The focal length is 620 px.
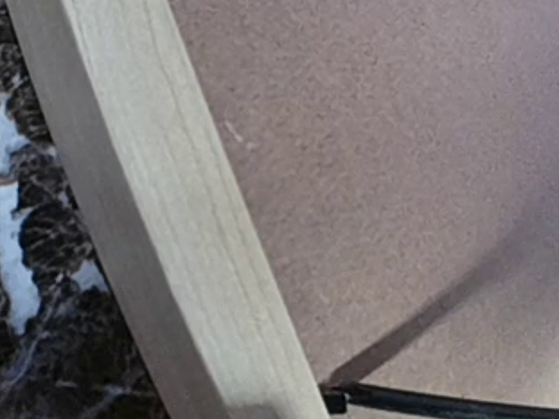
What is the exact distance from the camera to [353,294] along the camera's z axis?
12.1 cm

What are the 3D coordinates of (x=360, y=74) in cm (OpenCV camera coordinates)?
(1.8, -2.9, 13.0)

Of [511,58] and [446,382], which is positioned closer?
[446,382]

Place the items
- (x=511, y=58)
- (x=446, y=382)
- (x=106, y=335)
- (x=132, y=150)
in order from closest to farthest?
(x=132, y=150) < (x=106, y=335) < (x=446, y=382) < (x=511, y=58)

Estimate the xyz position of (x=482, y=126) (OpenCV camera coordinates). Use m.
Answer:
(0.054, -0.021, 0.157)

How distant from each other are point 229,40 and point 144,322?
53mm

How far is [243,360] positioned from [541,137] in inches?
5.00

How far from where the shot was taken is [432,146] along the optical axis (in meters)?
0.14

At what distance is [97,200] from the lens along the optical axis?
0.324ft

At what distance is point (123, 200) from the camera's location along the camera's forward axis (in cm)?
9.1

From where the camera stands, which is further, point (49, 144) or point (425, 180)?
point (425, 180)

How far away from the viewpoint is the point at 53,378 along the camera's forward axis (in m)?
0.10

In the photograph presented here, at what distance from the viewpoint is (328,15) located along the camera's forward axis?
0.411ft

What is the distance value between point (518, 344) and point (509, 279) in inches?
0.72

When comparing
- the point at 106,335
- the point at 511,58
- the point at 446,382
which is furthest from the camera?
the point at 511,58

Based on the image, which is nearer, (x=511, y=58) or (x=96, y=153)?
(x=96, y=153)

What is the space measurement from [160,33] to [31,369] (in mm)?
62

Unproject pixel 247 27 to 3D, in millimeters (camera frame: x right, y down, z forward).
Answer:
(-6, -34, 112)

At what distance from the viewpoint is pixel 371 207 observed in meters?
0.13

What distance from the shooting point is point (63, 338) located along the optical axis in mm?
104

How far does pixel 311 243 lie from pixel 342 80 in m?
0.04

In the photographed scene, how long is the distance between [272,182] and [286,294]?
0.067 feet

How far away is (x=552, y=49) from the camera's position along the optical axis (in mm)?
192
